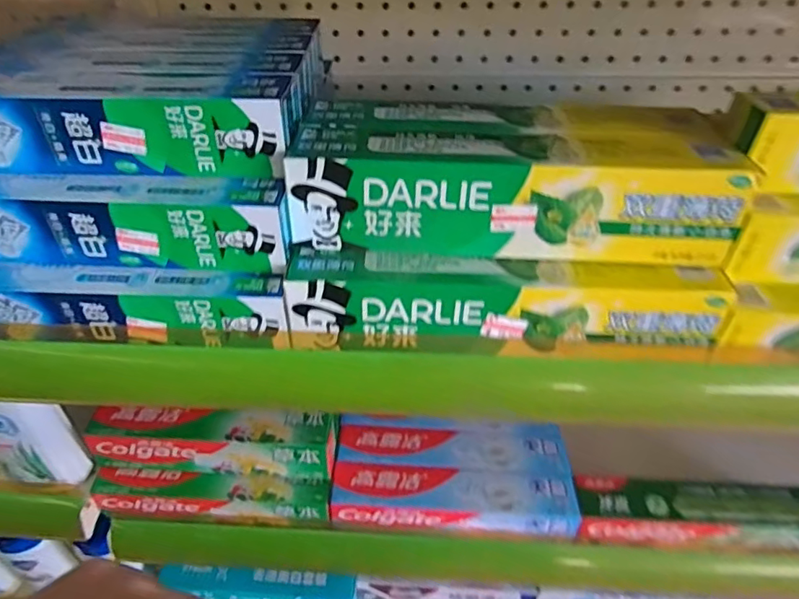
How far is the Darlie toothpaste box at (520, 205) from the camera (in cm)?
29.6
